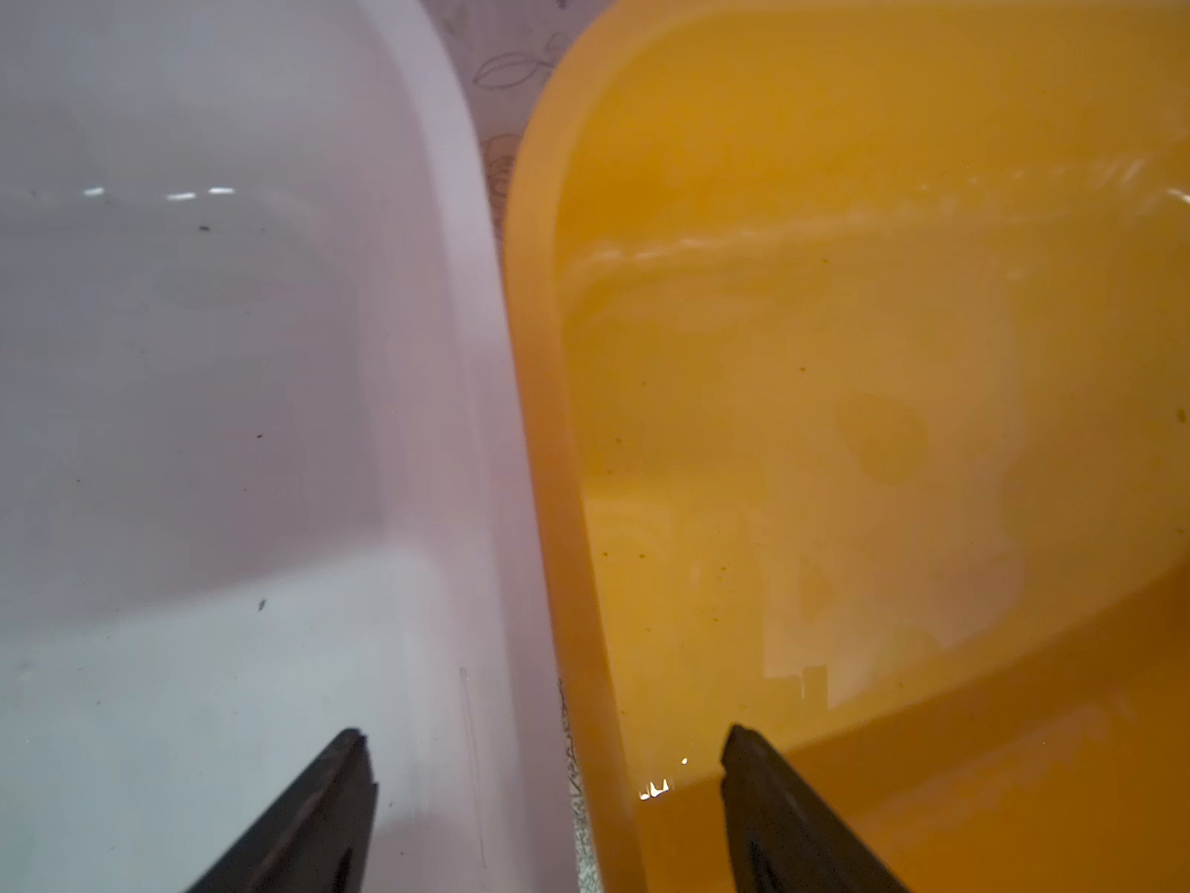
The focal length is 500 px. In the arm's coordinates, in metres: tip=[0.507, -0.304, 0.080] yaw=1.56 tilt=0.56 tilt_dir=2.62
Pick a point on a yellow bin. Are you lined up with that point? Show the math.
Yellow bin: at (895, 246)
Where the gripper would land: (503, 646)
Error right in the image ~ 0.133 m
Error up in the image ~ 0.118 m
Image right, in the arm's axes = (cos(yaw), sin(yaw)) = (cos(1.56), sin(1.56)) = (0.011, 1.000)
Image up, in the arm's axes = (-sin(yaw), cos(yaw)) = (-1.000, 0.011)
Move = error right * image right + error up * image up = 0.133 * (0.011, 1.000) + 0.118 * (-1.000, 0.011) = (-0.117, 0.134) m
New position = tip + move = (0.507, -0.304) + (-0.117, 0.134) = (0.390, -0.170) m
Length of the move = sqrt((-0.117)**2 + 0.134**2) = 0.178 m
Lined up (within 0.02 m)? 0.178 >= 0.02, so no
